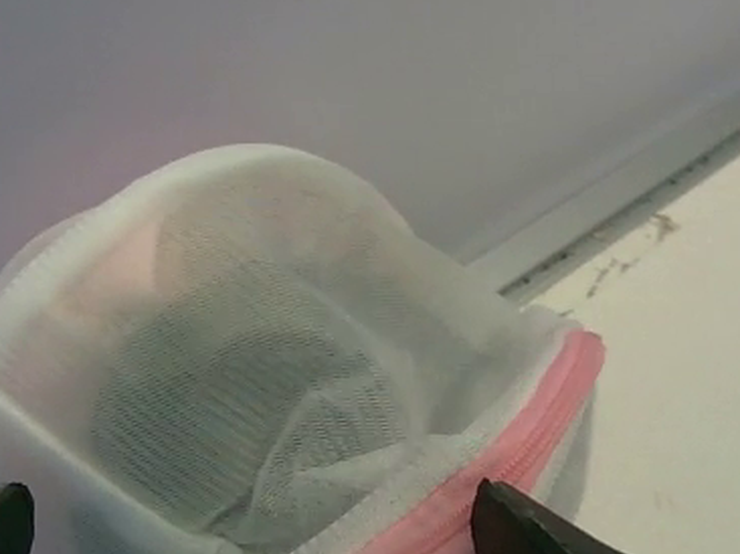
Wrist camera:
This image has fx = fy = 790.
Query: Say whether the surface at (676, 162) sits closer to the lens than the surface at (684, 364) does.
Result: no
Query: I'm trying to figure out if the surface at (730, 282) or the surface at (334, 421) is closer to the camera. Which?
Result: the surface at (334, 421)
Query: Relative to the camera, is the surface at (245, 43) nearer than the surface at (340, 201)?
Result: yes
Query: Give me the depth of the surface at (589, 441). Round it.
Result: 12 in
Query: Next, the distance between the surface at (589, 441) and the surface at (730, 282). Round it.
Result: 4 in
